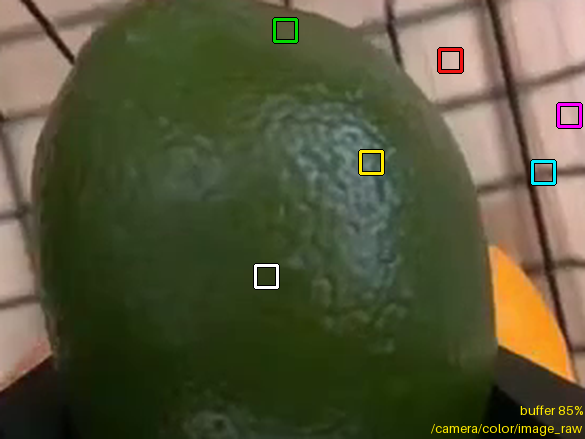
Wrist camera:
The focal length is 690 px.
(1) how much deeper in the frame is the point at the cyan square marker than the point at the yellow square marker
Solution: 129 millimeters
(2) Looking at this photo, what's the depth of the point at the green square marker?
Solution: 73 millimeters
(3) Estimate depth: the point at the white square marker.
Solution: 64 millimeters
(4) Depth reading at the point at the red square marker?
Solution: 195 millimeters
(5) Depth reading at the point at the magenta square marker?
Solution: 198 millimeters
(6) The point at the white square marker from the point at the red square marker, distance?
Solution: 147 millimeters
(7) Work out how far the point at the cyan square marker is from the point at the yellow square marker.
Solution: 143 millimeters
